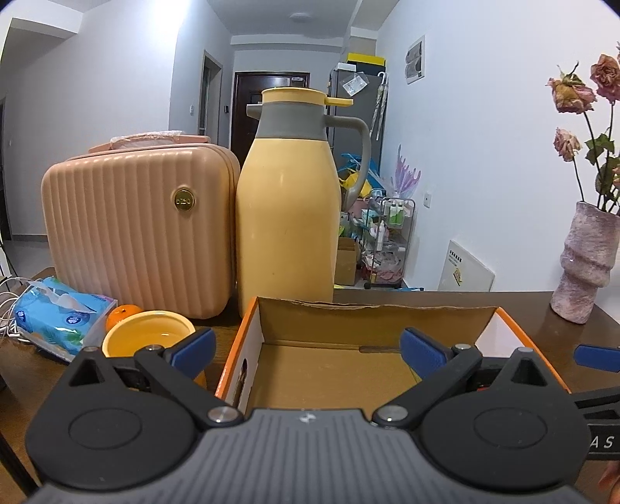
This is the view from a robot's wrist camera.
Seen from the camera, the spot at pixel 324,166 lies at a depth of 334 mm.
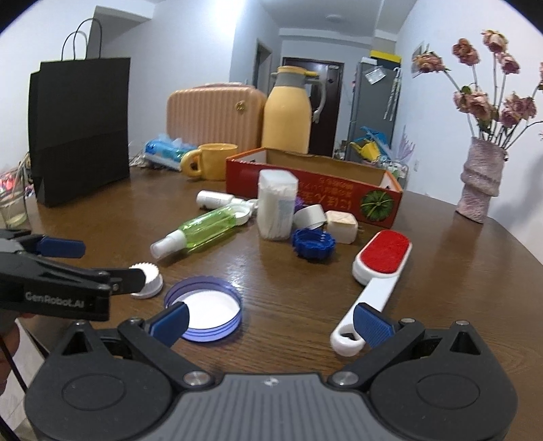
Seen from the camera, the spot at pixel 394,156 lies at a depth of 2446 mm.
